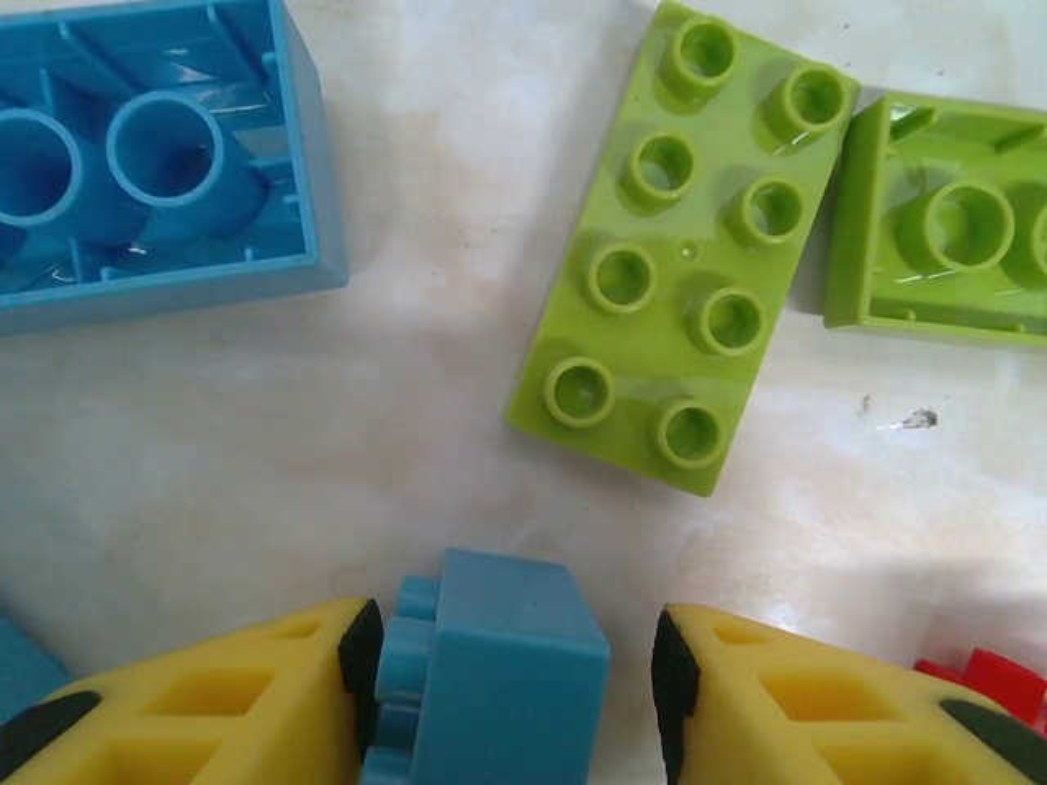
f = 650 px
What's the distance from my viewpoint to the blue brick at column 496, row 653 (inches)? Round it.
The blue brick at column 496, row 653 sits about 3 in away.
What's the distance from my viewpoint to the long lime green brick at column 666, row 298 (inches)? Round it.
The long lime green brick at column 666, row 298 sits about 4 in away.
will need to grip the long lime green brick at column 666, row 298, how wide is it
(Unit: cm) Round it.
Somewhere near 3 cm.
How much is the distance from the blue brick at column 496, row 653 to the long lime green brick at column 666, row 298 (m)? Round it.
I'd say 0.05 m.
